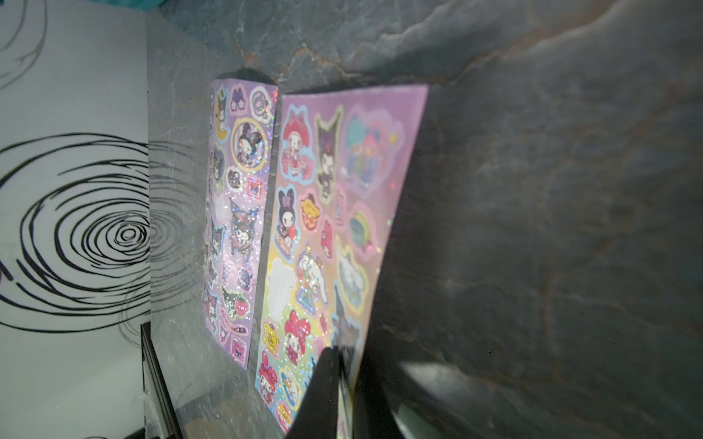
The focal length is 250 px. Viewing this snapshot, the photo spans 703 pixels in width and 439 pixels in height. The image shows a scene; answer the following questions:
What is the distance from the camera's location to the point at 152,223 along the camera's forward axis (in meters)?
0.349

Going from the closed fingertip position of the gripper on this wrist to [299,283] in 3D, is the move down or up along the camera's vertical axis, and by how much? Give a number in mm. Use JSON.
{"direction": "up", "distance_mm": 21}

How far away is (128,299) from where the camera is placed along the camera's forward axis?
44.8 cm

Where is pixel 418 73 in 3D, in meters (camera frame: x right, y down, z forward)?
(0.022, -0.040, 0.072)

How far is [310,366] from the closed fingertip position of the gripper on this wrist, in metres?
0.031

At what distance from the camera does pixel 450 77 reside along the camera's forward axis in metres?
0.067

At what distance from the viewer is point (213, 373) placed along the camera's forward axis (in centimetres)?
22.0

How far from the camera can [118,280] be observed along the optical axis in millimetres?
426

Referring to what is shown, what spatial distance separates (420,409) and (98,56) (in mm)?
489

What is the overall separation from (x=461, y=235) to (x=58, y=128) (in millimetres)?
489

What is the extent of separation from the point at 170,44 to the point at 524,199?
307 mm

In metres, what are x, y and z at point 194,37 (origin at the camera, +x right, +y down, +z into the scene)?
(-0.115, -0.130, 0.188)

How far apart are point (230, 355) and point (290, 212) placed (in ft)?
0.428

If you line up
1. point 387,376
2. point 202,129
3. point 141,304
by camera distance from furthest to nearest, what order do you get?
point 141,304 → point 202,129 → point 387,376

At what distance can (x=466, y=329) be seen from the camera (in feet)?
0.227

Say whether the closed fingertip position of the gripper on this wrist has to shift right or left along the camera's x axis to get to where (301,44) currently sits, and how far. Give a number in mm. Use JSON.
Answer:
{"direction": "left", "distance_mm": 19}

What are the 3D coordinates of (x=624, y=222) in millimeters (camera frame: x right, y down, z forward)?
(54, 1, 47)

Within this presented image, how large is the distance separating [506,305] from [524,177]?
0.098ft

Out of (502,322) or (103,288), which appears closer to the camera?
(502,322)

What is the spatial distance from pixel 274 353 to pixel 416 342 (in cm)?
9.4

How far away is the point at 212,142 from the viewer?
0.539ft

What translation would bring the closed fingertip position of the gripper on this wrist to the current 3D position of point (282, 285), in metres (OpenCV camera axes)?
(-0.033, -0.018, 0.034)

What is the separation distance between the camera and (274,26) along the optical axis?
11.8 centimetres

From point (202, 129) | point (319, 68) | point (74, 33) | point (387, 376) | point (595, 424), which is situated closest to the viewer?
point (595, 424)

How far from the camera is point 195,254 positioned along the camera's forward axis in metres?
0.227

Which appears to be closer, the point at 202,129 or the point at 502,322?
the point at 502,322

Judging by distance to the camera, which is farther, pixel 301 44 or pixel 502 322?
pixel 301 44
